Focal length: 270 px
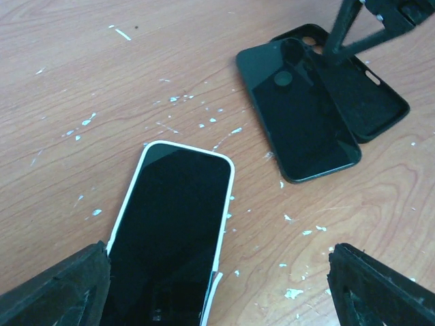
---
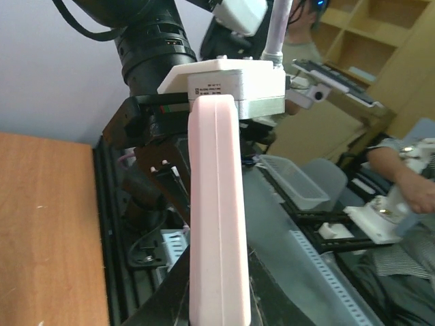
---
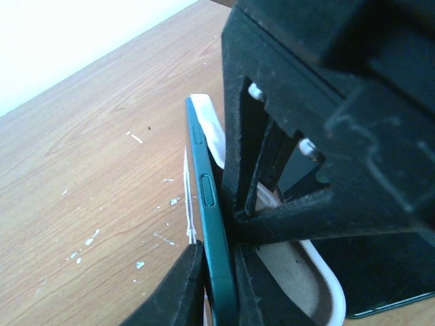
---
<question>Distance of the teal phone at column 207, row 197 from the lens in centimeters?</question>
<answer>Its depth is about 9.8cm.</answer>
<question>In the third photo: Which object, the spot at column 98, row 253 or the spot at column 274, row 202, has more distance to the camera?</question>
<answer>the spot at column 98, row 253</answer>
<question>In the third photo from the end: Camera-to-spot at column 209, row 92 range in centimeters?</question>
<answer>26.3cm or so.</answer>
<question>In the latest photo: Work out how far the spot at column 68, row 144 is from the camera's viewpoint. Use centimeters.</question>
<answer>33.1cm from the camera.</answer>
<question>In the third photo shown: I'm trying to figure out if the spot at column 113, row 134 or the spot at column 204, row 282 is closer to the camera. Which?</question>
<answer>The spot at column 204, row 282 is closer.</answer>
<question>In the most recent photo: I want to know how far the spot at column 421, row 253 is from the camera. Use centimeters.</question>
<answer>That's 14.4cm.</answer>
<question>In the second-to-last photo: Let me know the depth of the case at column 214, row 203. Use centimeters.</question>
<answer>Roughly 7.3cm.</answer>
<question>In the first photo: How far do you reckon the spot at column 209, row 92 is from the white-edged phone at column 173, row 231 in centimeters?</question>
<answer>Roughly 14.1cm in a straight line.</answer>
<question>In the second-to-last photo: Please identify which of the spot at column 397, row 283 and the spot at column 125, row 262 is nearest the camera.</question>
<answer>The spot at column 125, row 262, by the look of it.</answer>
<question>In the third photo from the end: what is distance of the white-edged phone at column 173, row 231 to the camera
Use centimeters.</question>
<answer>The white-edged phone at column 173, row 231 sits about 18.9cm away.</answer>
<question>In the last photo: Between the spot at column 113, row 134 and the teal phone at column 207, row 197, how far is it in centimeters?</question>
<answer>roughly 25.2cm</answer>
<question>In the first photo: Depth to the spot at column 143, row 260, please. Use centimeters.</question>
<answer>About 17.8cm.</answer>
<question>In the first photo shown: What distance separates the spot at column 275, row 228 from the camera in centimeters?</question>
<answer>I'd estimate 20.8cm.</answer>
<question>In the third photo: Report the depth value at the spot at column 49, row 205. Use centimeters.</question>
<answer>Roughly 27.0cm from the viewpoint.</answer>
